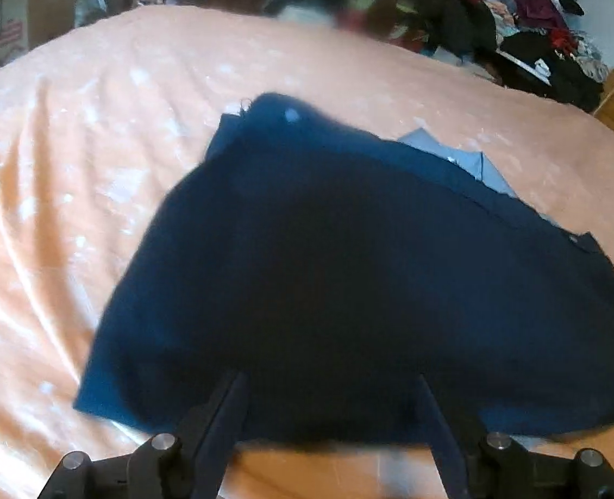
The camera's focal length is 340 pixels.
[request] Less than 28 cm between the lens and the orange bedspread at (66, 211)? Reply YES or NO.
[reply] YES
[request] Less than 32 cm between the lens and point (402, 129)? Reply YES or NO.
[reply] NO
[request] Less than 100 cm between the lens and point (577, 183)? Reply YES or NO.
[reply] YES
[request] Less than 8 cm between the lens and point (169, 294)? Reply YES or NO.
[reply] NO
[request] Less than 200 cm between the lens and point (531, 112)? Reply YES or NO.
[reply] YES
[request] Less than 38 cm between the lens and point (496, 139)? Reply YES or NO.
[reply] NO
